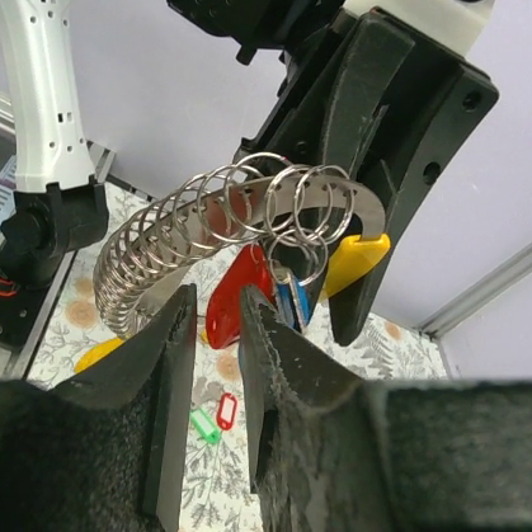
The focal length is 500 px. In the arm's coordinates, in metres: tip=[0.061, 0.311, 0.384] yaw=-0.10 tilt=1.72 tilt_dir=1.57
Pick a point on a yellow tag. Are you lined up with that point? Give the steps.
Yellow tag: pixel (357, 255)
Going straight down, the gripper lands at: (219, 294)
Offset right in the image ≈ 0.048 m
Offset up in the image ≈ 0.030 m
Image right, in the arm's axes = (cos(yaw), sin(yaw)) = (cos(-0.10), sin(-0.10)) = (0.995, -0.100)
Image up, in the arm's axes = (-sin(yaw), cos(yaw)) = (0.100, 0.995)
Move = offset right · image right + offset up · image up = 0.048 · (0.995, -0.100) + 0.030 · (0.100, 0.995) = (0.051, 0.025) m
Target = tip + move = (0.061, 0.311) + (0.051, 0.025) = (0.112, 0.336) m
Length of the move = √(0.051² + 0.025²) = 0.057 m
Lined up (within 0.02 m)? 0.057 ≥ 0.02, so no
